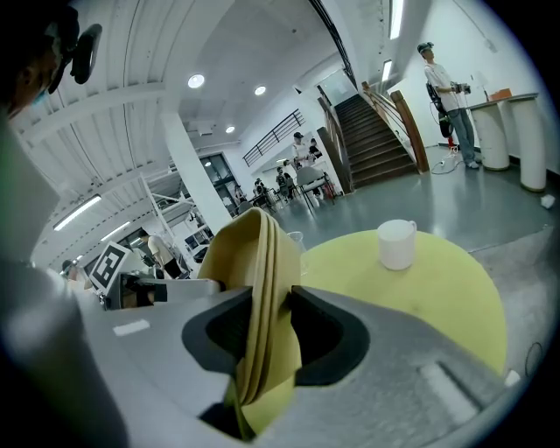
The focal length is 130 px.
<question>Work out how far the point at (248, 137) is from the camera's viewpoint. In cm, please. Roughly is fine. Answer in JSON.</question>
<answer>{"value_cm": 661}</answer>
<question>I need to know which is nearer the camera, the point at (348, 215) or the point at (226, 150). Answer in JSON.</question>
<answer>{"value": "point at (348, 215)"}</answer>
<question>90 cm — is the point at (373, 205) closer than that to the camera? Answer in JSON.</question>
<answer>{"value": false}</answer>
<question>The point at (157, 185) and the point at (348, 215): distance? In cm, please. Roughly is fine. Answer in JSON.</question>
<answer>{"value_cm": 260}</answer>
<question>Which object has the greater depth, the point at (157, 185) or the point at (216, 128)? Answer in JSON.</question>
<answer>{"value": "point at (216, 128)"}</answer>
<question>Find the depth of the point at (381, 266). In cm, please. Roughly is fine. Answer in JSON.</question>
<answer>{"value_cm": 27}</answer>
